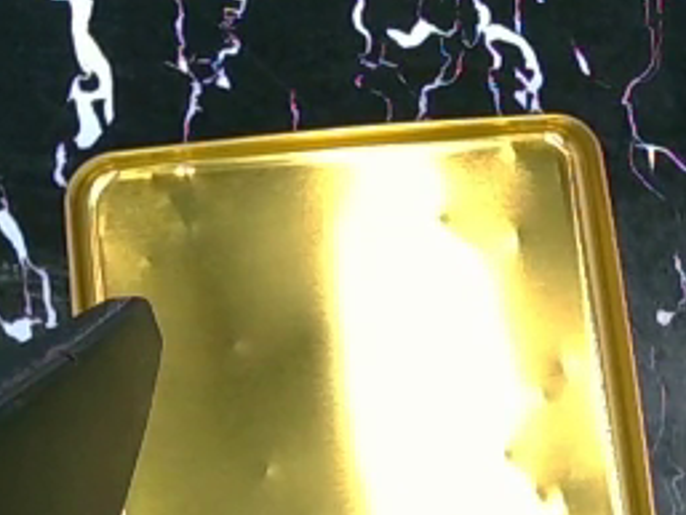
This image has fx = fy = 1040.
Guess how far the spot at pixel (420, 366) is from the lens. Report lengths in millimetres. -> 347 millimetres
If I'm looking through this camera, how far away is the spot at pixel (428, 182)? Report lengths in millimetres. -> 351 millimetres
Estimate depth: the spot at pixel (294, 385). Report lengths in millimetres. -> 341 millimetres
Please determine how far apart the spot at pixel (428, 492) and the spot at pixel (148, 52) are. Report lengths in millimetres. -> 171 millimetres
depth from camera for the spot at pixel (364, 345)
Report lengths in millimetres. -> 345 millimetres
